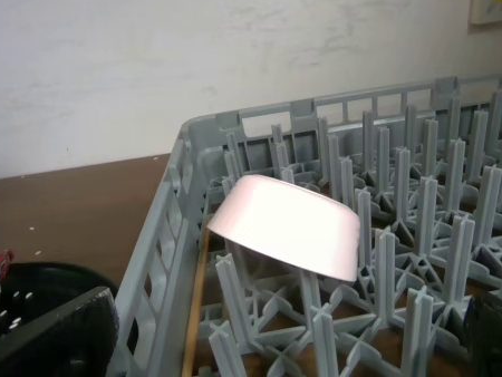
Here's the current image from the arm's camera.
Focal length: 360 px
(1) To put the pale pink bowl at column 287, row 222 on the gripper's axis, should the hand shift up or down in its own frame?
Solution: Down.
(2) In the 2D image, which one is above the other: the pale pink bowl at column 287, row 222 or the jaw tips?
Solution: The pale pink bowl at column 287, row 222.
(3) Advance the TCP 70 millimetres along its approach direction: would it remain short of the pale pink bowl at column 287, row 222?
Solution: Yes.
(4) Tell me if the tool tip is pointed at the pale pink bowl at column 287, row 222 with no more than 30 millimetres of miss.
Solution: No.
